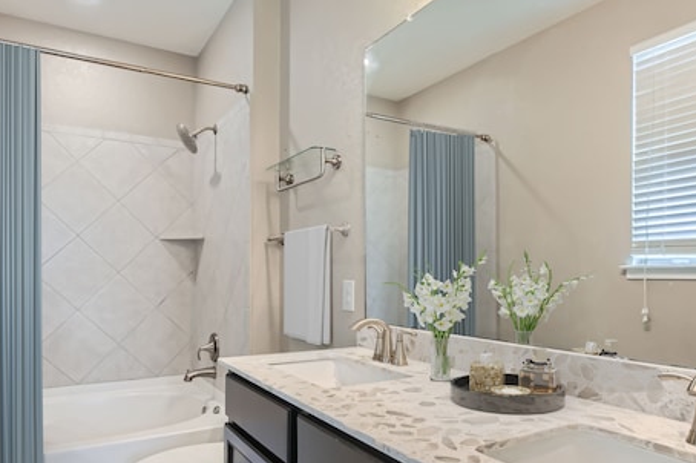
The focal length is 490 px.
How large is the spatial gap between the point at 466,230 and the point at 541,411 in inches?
25.1

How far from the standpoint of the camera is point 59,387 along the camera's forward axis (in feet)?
9.68

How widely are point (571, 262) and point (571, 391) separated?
0.31 m

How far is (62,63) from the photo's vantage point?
10.3 ft

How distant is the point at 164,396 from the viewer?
3074 mm

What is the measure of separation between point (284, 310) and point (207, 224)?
1106mm

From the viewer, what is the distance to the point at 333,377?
1715mm

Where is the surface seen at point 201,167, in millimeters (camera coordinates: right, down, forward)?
(-1000, -428, 3356)

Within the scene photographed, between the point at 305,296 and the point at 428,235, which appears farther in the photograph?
the point at 305,296

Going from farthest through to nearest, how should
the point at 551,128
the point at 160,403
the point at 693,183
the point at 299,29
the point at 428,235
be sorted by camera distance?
the point at 160,403
the point at 299,29
the point at 428,235
the point at 551,128
the point at 693,183

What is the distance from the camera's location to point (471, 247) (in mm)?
1511

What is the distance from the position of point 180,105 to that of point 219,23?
0.70m

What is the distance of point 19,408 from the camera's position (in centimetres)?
196

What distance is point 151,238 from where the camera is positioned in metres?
3.36

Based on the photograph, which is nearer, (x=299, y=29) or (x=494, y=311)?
(x=494, y=311)

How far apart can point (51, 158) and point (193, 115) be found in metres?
0.99

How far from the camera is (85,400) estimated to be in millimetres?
2865

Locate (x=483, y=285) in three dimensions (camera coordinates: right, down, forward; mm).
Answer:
(396, 162, 1466)

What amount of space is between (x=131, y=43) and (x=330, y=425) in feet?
10.7

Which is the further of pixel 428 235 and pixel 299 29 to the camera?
pixel 299 29

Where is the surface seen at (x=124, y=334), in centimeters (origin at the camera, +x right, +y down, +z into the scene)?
(-150, 70, 321)

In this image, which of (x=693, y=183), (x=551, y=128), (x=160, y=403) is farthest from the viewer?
(x=160, y=403)

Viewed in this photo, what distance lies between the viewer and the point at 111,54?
3.32 metres
